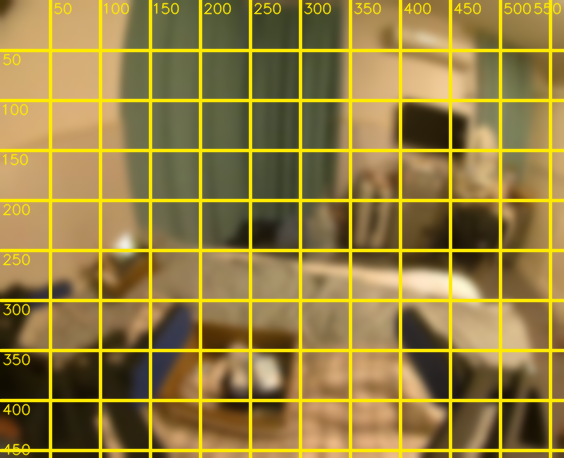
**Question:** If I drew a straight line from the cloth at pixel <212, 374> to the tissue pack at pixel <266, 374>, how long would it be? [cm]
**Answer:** 11 cm

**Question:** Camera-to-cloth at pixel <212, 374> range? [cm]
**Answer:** 38 cm

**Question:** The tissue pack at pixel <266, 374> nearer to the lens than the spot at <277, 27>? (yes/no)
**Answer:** yes

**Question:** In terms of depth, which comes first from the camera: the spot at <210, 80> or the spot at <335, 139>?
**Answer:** the spot at <210, 80>

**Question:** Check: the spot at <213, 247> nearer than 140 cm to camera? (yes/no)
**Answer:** no

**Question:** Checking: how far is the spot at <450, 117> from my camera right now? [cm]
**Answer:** 175 cm

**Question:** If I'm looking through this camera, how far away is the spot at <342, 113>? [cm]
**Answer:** 211 cm

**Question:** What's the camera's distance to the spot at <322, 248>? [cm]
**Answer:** 193 cm

